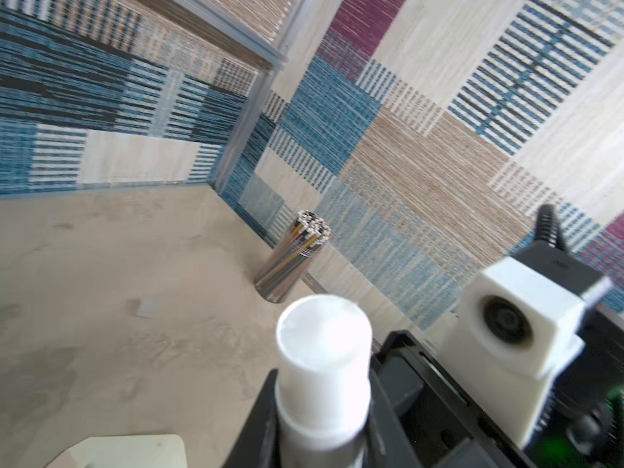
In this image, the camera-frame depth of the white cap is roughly 5.9 cm.
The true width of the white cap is 2.0 cm.
